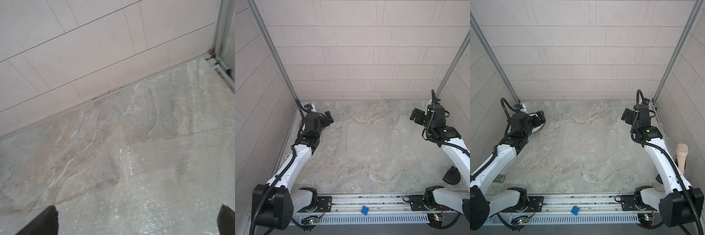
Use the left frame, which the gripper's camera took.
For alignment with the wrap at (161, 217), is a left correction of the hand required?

no

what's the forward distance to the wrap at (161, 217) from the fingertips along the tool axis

138 mm

